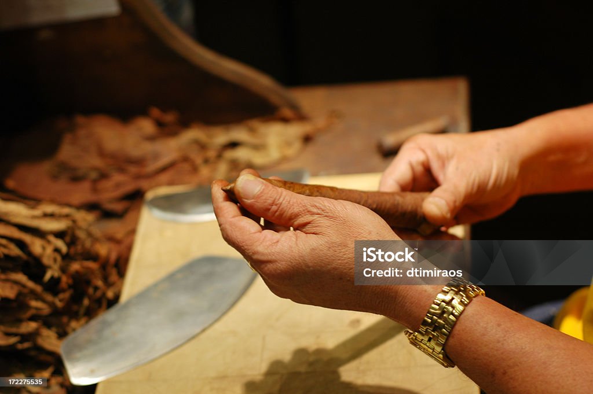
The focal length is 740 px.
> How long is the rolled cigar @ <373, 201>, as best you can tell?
Roughly 6.7 inches at its longest.
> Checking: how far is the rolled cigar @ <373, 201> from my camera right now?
The depth is 22.7 inches.
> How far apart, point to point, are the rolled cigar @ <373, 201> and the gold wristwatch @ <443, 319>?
My estimate is 4.9 inches.
